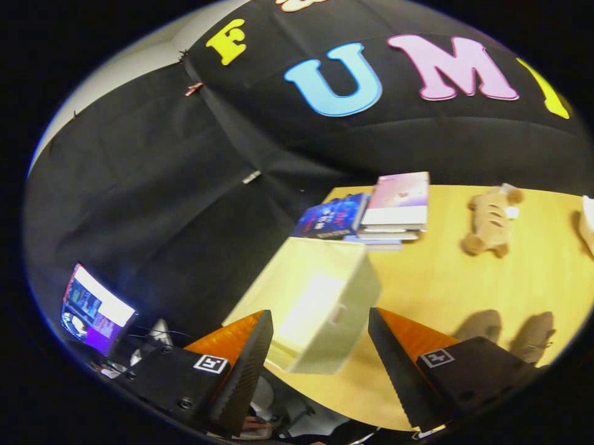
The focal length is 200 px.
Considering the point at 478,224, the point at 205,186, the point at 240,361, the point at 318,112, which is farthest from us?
the point at 205,186

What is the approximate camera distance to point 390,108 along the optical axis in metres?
0.52

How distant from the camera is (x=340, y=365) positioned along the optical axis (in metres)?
0.31

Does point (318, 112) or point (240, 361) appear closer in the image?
point (240, 361)

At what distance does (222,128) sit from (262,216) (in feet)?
2.11

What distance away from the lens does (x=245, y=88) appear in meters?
0.76

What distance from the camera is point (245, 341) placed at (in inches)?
3.65

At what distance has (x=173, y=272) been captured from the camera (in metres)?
0.82

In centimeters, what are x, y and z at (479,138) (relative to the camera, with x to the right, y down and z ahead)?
(56.2, -32.5, 38.7)

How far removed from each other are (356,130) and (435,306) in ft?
2.30

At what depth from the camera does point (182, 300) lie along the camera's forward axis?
2.698 feet

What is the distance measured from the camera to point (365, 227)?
0.50 m

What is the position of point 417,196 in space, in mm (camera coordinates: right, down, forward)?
(312, -81, 462)

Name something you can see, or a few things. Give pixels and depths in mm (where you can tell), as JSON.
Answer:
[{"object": "wooden table", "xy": [432, 278], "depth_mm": 359}, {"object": "pale storage box", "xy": [315, 303], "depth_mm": 485}, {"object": "lit screen", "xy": [94, 309]}, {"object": "plush toy", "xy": [491, 222], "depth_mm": 294}]

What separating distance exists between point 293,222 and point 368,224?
77.4 cm

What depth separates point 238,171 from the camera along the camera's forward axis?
1.07 m

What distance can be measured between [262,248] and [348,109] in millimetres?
883

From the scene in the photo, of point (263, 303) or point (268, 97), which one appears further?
point (268, 97)
